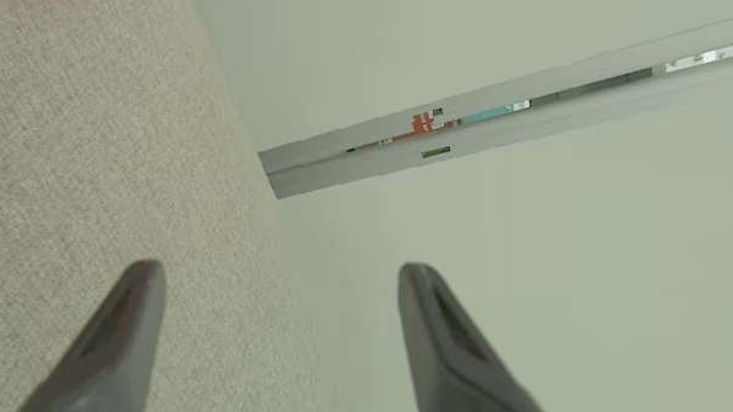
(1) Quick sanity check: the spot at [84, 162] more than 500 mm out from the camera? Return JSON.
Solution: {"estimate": false}
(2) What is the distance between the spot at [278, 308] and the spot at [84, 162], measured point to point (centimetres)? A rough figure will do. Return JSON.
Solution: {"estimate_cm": 20}
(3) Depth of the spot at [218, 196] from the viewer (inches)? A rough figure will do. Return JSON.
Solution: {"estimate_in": 13}
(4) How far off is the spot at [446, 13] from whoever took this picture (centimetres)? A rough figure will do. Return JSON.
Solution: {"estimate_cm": 70}
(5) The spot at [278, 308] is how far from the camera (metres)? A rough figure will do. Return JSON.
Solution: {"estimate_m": 0.39}
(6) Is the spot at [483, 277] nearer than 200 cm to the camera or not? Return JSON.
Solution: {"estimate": true}
